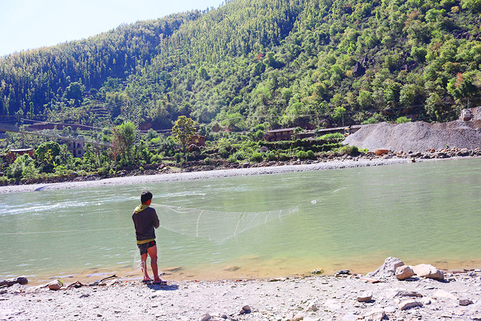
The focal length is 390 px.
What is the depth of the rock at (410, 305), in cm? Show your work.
Edge pixels: (398, 308), (422, 303)
True span: about 31.7 cm
Apparent span = sqrt((422 - 398)^2 + (308 - 303)^2) = 25 px
Depth = focal length * true span / apparent span = 390 * 31.7 / 25 = 494.5 cm
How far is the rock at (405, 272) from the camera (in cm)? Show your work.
Edge pixels: (394, 273), (414, 273)
True span: about 32.9 cm
Apparent span = 414 - 394 = 20 px
Depth = focal length * true span / apparent span = 390 * 32.9 / 20 = 641.5 cm
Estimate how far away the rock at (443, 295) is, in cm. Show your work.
Edge pixels: (433, 295), (457, 297)
True span: about 33.9 cm
Apparent span = sqrt((457 - 433)^2 + (297 - 295)^2) = 24 px
Depth = focal length * true span / apparent span = 390 * 33.9 / 24 = 550.9 cm
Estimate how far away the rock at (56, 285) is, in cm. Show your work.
Edge pixels: (47, 285), (63, 285)
True span: about 31.4 cm
Apparent span = 63 - 47 = 16 px
Depth = focal length * true span / apparent span = 390 * 31.4 / 16 = 765.4 cm
